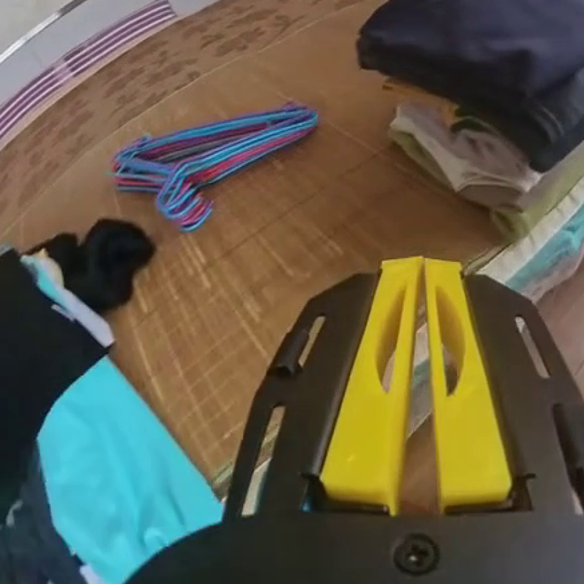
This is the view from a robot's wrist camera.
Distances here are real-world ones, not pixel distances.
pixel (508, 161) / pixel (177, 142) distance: 65 centimeters
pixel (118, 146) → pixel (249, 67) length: 43 centimeters
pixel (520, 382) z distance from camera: 7 centimeters
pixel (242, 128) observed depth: 72 centimeters
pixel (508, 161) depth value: 38 centimeters
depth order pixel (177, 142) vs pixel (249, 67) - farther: Pixel (249, 67)
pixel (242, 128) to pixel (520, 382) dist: 75 centimeters
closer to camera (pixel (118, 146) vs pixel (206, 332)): Pixel (206, 332)
